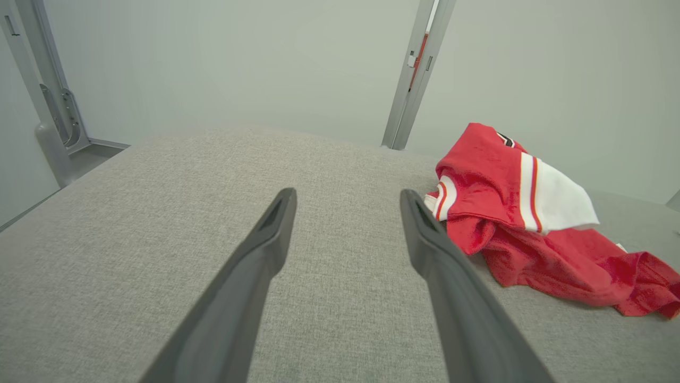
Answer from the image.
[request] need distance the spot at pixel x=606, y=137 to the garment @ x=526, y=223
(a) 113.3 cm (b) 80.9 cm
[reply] (b)
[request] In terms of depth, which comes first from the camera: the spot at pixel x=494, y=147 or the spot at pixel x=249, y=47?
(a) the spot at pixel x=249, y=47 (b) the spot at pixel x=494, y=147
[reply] (b)
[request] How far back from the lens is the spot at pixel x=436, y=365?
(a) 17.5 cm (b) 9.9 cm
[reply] (a)
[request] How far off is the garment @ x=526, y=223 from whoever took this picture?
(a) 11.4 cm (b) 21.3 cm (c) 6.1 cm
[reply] (b)
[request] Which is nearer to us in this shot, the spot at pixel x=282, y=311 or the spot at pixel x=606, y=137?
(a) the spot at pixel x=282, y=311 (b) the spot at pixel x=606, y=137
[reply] (a)
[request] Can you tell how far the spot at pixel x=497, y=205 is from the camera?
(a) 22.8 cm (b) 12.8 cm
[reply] (a)
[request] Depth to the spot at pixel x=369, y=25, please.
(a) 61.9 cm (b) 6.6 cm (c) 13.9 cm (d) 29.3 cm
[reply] (a)
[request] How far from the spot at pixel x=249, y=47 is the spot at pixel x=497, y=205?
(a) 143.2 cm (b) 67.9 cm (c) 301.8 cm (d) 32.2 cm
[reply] (b)
